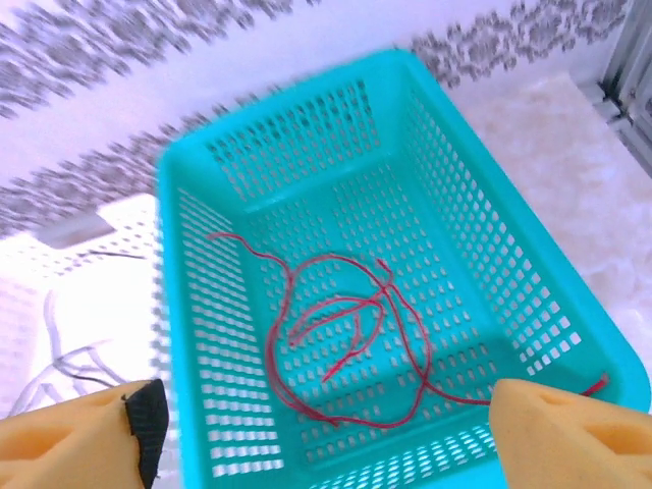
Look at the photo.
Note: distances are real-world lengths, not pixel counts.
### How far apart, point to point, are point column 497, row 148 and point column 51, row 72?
A straight line from point column 497, row 148 to point column 51, row 72 would be 42.7 cm long.

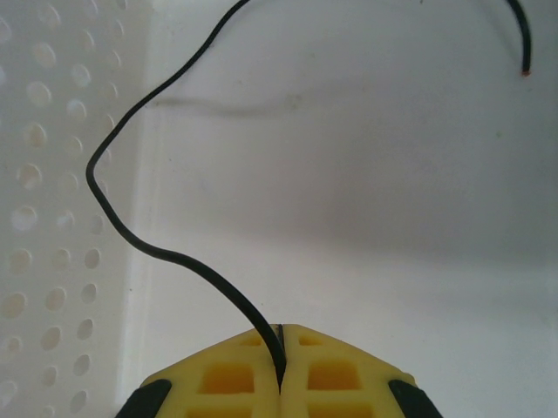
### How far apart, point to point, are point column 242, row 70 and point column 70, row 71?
A straight line from point column 242, row 70 to point column 70, row 71 would be 7.1 cm long.

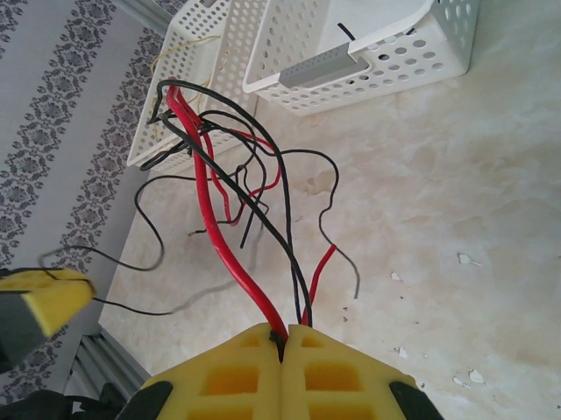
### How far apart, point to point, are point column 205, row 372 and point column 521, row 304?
A straight line from point column 205, row 372 to point column 521, row 304 would be 20.5 cm long.

